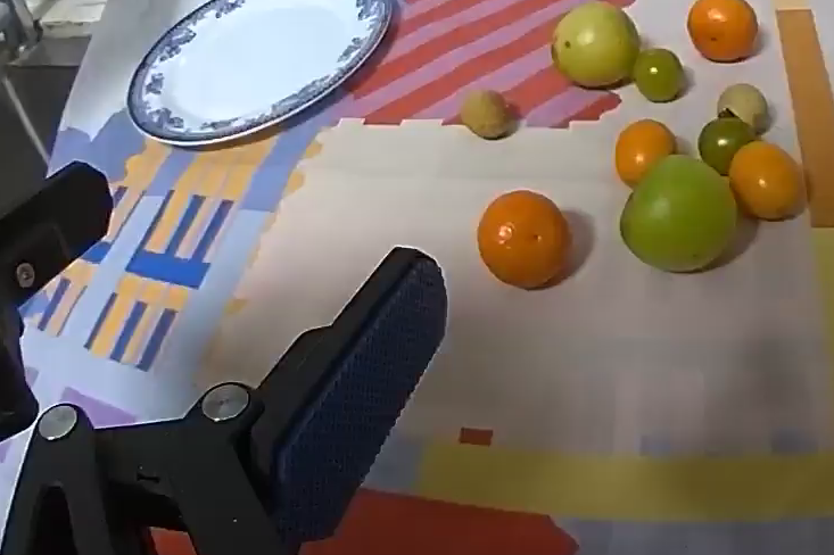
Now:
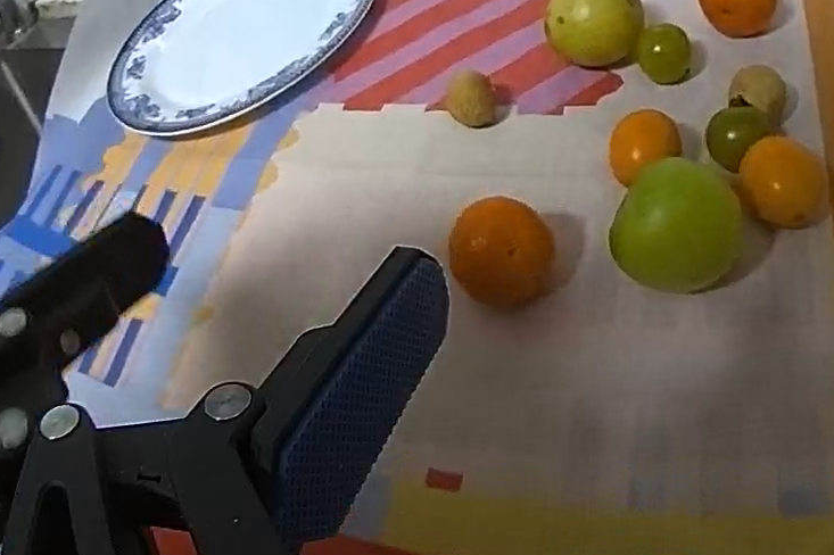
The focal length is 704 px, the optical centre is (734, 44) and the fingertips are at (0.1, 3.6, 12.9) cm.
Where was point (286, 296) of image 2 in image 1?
[315, 288]
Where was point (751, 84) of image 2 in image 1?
[737, 99]
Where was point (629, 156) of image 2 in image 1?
[633, 159]
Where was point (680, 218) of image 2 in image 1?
[683, 206]
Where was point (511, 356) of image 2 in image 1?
[534, 328]
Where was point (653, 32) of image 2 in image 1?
[649, 56]
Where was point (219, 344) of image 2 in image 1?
[250, 332]
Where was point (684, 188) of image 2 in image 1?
[686, 181]
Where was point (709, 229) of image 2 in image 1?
[708, 216]
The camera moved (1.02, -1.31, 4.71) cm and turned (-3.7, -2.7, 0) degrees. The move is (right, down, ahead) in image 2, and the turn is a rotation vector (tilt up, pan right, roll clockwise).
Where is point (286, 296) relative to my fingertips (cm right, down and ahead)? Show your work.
In image 1: (315, 288)
Lens distortion: too large to triangulate
Depth ≈ 24.2 cm
Right of the camera ≈ -19.2 cm
Down from the camera ≈ 10.8 cm
Offset = (right, down, depth) − fingertips = (-19.2, 10.8, 24.2) − (0.1, 3.6, 12.9) = (-19.3, 7.2, 11.3) cm
Would the fingertips close on that exact spot? no
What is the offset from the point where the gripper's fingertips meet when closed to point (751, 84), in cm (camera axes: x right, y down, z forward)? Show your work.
In image 1: (737, 99)
Lens distortion: small
Corrected for the turn = (737, 99) rotated by (3.7, 2.7, 0) degrees = (770, 53)
Shift in y = 53 − 84 = -31 px
Pixels from centre = 53 − 44 = 9 px
Depth = (focal length × move down − pixels from centre × move ahead) / shift = (704 × (-1.31) − 9 × 4.71) / (-31) = (-922.24 − 42.39) / (-31) = -964.63 / (-31) = 31.1 cm
Right of the camera = (x − centre x) × depth / focal length = (751 − 734) × 31.1 / 704 = 0.8 cm
Down from the camera = (y − centre y) × depth / focal length = (84 − 44) × 31.1 / 704 = 1.8 cm
Offset = (right, down, depth) − fingertips = (0.8, 1.8, 31.1) − (0.1, 3.6, 12.9) = (0.7, -1.8, 18.2) cm
Would the fingertips close on that exact spot? no
